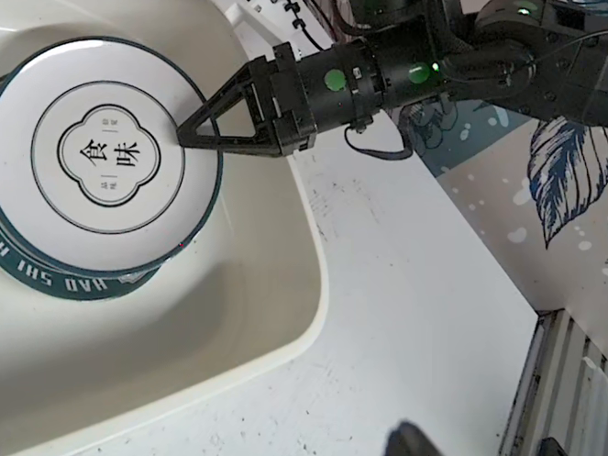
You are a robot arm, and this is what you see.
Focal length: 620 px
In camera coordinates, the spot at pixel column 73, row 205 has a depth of 44.8 cm.
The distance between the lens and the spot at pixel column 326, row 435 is 54.8 cm.
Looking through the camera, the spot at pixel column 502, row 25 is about 42.4 cm away.
